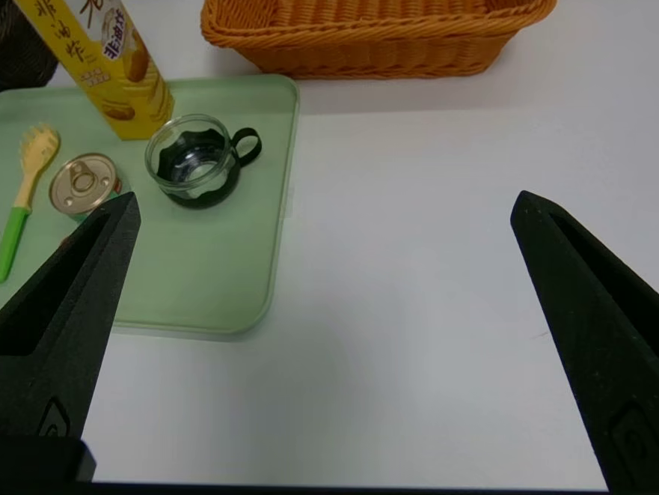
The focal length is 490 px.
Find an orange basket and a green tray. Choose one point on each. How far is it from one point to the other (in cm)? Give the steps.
Orange basket: pixel (363, 39), depth ≈ 39.1 cm
Green tray: pixel (200, 278), depth ≈ 40.7 cm
Offset in the image plane ≈ 23.7 cm
Depth offset = 40.7 − 39.1 = 1.6 cm
Total distance = √(offset in the image plane² + depth offset²) = √(23.7² + 1.6²) = 23.8 cm
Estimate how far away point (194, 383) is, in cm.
36.7
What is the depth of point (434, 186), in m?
0.41
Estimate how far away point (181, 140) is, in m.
0.44
